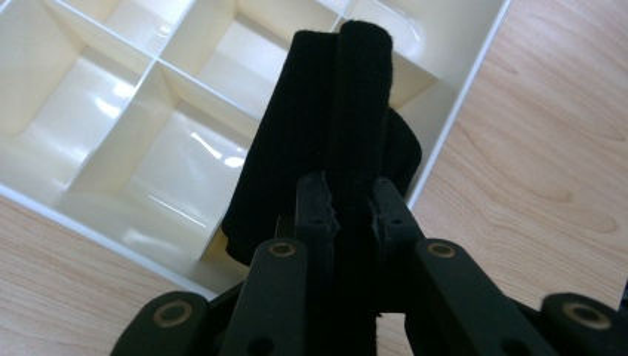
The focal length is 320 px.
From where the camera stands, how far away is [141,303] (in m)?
0.169

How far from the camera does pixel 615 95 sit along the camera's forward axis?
0.240 meters

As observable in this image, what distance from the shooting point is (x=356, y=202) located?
3.47 inches

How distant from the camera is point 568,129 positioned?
0.229 metres

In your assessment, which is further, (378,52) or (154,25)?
(154,25)

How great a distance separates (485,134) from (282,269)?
0.202 m

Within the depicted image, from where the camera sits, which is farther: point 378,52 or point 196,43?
point 196,43

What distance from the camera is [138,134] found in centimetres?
15.8

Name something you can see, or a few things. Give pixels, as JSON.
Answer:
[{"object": "folded black cloth", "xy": [333, 126]}]

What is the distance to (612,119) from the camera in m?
0.238

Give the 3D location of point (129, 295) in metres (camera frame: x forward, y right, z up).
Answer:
(0.168, -0.097, -0.062)

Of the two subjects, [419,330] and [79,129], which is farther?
[79,129]

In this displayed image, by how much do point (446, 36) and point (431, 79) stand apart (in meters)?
0.049

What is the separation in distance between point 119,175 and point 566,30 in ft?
1.038

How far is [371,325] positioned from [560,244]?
0.683ft

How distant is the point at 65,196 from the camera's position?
0.395 ft

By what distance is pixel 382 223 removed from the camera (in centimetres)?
7.8

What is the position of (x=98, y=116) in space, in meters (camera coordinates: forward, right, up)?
(0.175, -0.118, 0.034)
